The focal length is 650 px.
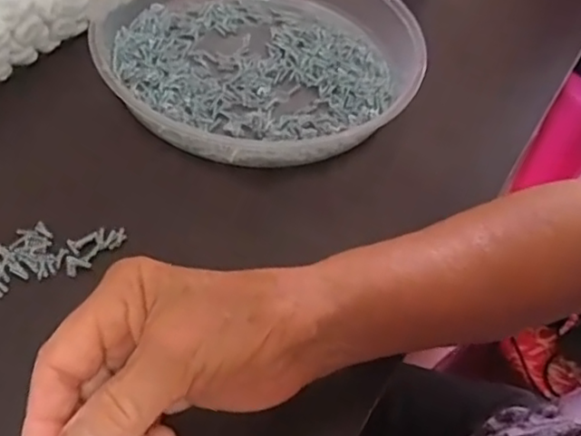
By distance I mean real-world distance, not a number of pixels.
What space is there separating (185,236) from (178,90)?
117 millimetres

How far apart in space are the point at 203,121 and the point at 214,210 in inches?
2.86

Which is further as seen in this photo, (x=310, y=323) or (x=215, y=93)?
(x=215, y=93)

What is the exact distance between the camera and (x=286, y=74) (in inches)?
18.97

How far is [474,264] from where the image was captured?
12.15 inches

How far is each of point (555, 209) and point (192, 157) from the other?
0.218 metres

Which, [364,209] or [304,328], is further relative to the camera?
[364,209]

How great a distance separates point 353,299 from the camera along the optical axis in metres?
0.270

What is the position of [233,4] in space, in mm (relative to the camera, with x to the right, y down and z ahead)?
(-47, -178, 529)

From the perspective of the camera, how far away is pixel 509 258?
31.6cm

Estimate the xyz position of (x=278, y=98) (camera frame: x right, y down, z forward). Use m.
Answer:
(-0.009, -0.086, 0.464)

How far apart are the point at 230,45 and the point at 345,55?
0.090 meters

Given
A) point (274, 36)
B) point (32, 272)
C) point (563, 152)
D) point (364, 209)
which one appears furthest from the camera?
point (563, 152)

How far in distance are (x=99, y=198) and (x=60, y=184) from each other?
2.6 centimetres

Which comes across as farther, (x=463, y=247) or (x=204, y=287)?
(x=463, y=247)

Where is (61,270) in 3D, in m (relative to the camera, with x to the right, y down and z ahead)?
(-0.127, 0.029, 0.357)

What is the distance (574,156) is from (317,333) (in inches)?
36.48

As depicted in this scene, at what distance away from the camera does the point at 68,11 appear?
0.458 metres

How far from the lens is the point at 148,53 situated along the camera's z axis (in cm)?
47.6

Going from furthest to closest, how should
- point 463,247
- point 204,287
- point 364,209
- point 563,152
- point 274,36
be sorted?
point 563,152 → point 274,36 → point 364,209 → point 463,247 → point 204,287

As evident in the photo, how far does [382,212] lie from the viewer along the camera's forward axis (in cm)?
41.7

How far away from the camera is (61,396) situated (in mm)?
246

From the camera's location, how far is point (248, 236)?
0.400 metres
